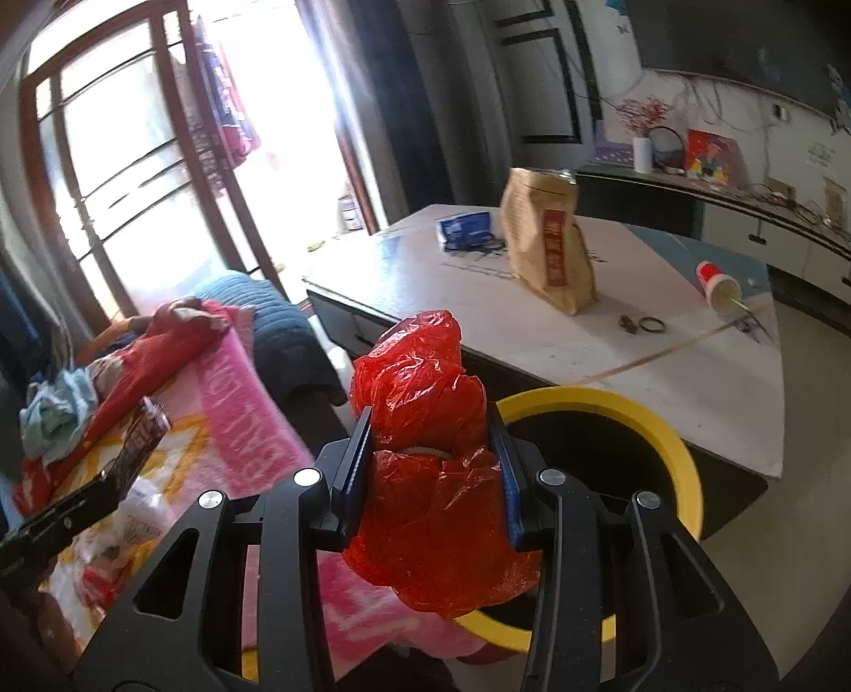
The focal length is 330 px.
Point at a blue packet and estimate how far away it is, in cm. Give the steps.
Location: (465, 231)
Endpoints: (438, 236), (490, 228)
Apparent size = sqrt((490 - 438)^2 + (236 - 228)^2) = 53 px
True size ≈ 15.1 cm
Depth = focal length * true size / apparent size = 330 * 15.1 / 53 = 94.0 cm
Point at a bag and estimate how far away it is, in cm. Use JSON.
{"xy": [548, 253], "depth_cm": 52.5}
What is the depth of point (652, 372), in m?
0.41
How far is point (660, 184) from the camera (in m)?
1.14
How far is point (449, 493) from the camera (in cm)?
8.3
